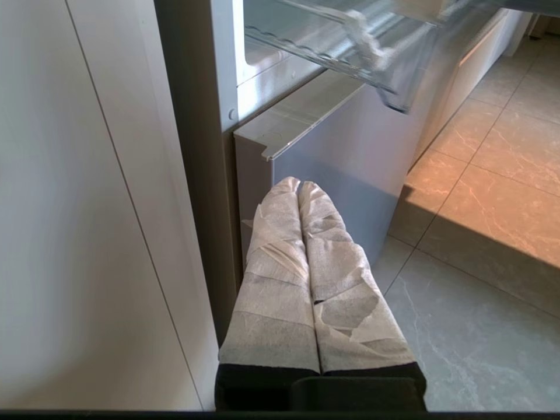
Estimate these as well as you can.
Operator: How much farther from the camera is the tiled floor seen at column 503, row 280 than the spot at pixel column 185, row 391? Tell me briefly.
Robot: by 60.4 cm
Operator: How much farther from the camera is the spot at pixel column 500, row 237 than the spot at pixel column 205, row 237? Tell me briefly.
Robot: by 86.0 cm
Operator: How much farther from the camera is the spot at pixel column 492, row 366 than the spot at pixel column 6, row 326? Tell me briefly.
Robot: by 74.9 cm
